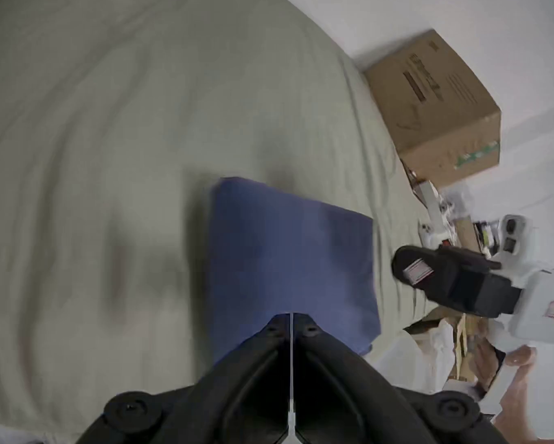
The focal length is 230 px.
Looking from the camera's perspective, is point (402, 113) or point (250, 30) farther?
point (402, 113)

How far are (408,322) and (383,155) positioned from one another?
0.47 m

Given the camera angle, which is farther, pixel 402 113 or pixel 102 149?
pixel 402 113

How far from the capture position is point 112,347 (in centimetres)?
10.3

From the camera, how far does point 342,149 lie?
1.334 feet

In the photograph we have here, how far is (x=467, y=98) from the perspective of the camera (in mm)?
633

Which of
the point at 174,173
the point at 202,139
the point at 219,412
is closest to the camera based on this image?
the point at 219,412

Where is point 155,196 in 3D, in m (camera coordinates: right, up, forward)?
(-0.089, 0.018, 0.154)

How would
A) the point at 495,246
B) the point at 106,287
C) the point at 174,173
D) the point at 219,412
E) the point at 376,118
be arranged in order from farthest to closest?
the point at 495,246
the point at 376,118
the point at 174,173
the point at 106,287
the point at 219,412

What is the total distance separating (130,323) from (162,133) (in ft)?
0.48

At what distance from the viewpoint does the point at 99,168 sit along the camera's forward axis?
5.02 inches

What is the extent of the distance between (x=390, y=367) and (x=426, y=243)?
20.46 inches

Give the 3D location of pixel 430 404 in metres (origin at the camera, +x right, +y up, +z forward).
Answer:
(0.044, -0.054, 0.044)

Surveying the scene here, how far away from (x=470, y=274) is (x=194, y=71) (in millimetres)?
329

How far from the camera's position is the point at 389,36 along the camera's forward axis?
2.721 ft

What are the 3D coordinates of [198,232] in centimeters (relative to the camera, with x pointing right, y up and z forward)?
(-6.0, -0.8, 17.0)

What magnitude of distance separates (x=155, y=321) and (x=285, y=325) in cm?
9.0

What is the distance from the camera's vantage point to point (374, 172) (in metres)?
0.50

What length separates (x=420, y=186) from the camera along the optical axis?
1035mm

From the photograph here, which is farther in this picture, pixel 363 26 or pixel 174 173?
pixel 363 26

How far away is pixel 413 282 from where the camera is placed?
0.17 meters

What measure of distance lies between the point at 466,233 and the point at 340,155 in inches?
68.91

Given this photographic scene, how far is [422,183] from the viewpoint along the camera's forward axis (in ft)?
3.38
